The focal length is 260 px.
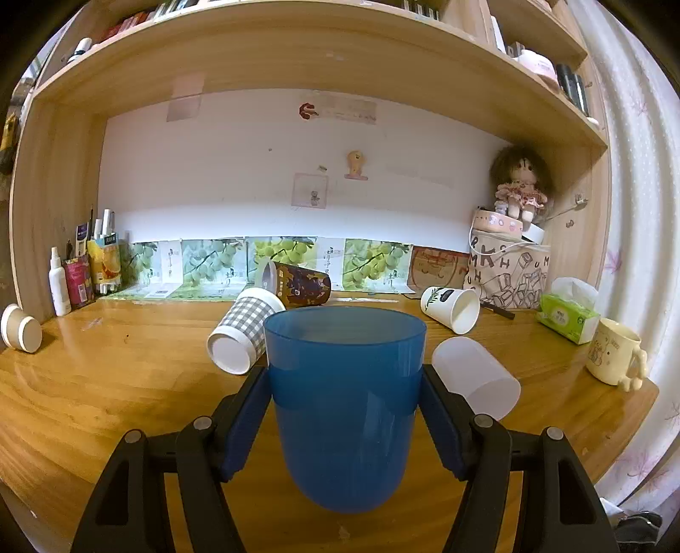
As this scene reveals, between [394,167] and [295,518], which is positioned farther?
[394,167]

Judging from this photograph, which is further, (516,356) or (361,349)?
(516,356)

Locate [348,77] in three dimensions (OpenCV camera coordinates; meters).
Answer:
(0.008, -0.430, 0.369)

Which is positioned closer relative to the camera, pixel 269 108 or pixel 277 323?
pixel 277 323

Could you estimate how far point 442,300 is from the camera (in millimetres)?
389

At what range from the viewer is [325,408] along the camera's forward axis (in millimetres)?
86

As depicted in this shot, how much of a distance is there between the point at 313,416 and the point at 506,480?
0.224 ft

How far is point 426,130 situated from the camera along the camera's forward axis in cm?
48.7

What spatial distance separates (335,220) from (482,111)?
16.91 inches

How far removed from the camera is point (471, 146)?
0.51 metres

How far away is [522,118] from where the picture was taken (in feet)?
1.21

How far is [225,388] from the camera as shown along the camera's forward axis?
225 millimetres

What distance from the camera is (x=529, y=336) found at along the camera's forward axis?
38.9 centimetres

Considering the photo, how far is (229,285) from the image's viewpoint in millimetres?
516

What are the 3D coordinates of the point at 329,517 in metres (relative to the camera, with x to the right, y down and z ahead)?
(-0.009, 0.132, 0.119)

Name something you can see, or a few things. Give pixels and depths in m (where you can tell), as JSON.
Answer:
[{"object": "frosted white cup", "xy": [476, 377], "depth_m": 0.192}, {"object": "table", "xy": [106, 383]}, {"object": "blue cup", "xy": [345, 404], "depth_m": 0.085}]

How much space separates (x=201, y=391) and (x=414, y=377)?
211 mm

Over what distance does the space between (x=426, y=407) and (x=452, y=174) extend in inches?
23.46
